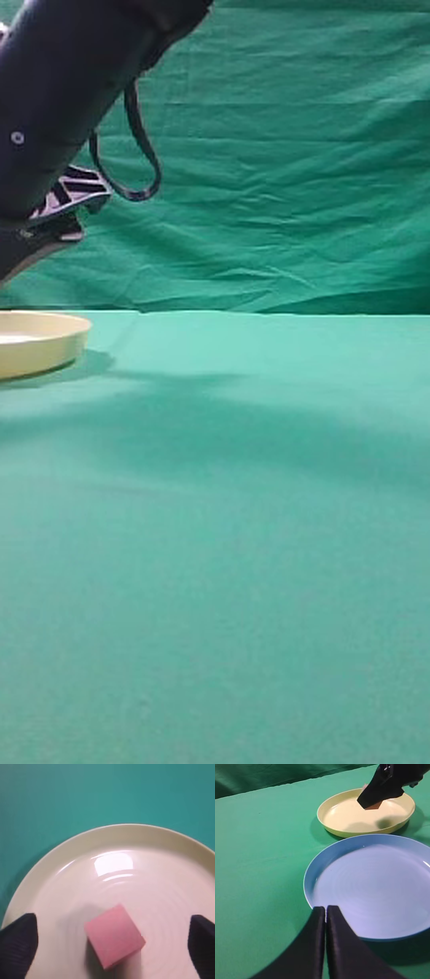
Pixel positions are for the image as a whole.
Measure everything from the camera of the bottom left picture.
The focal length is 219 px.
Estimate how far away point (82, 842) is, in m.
0.202
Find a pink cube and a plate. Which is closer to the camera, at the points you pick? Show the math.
Pink cube: at (113, 935), depth ≈ 13.9 cm
Plate: at (171, 853), depth ≈ 20.5 cm
Compare the depths: 13.9 < 20.5
Closer: pink cube
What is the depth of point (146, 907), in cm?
18.3
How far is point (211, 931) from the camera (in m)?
0.093
